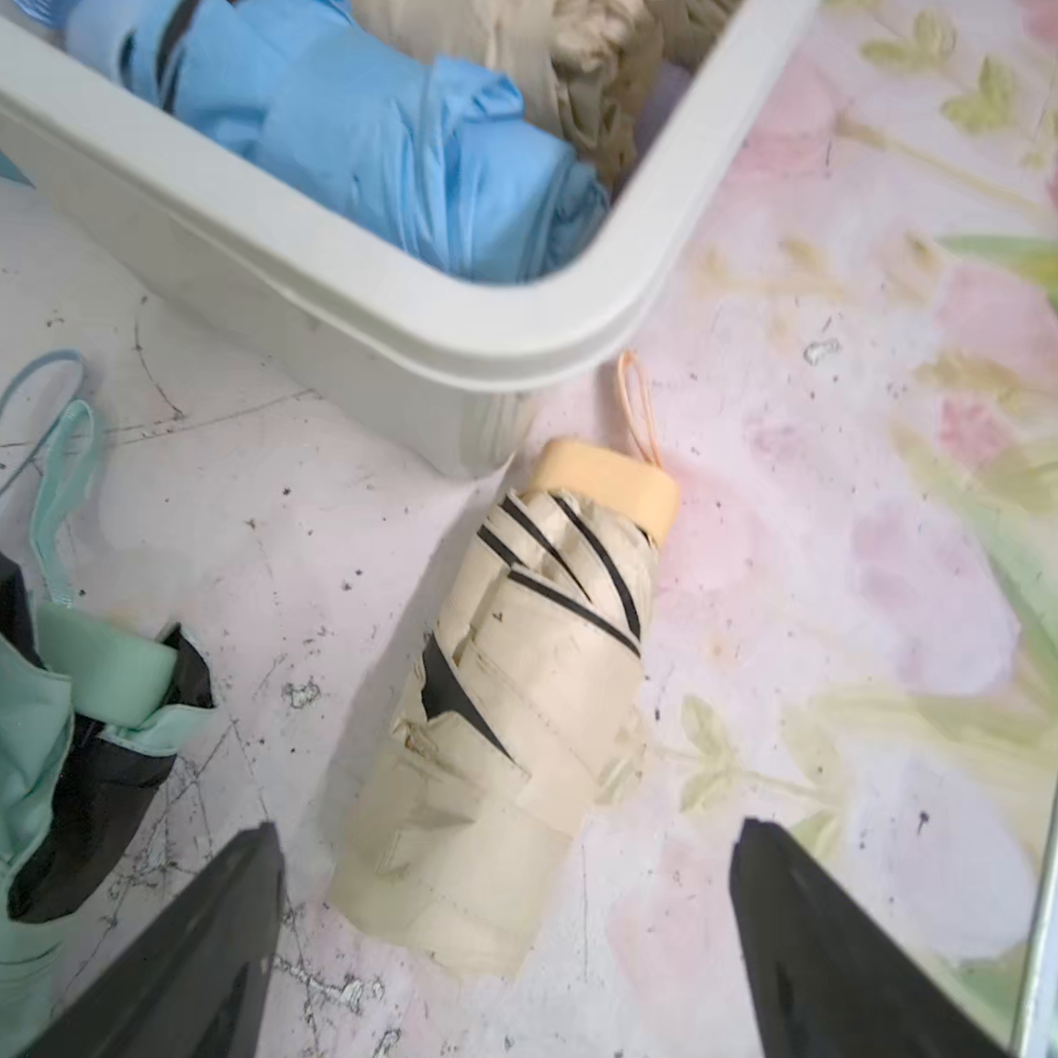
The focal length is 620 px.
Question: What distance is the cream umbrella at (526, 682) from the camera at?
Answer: about 18.3 cm

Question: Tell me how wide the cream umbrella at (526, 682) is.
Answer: about 6.8 cm

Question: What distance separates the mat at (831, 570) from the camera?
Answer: about 24.6 cm

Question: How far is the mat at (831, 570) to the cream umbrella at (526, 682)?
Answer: about 14.1 cm

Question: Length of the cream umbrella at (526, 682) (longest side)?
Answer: about 18.7 cm

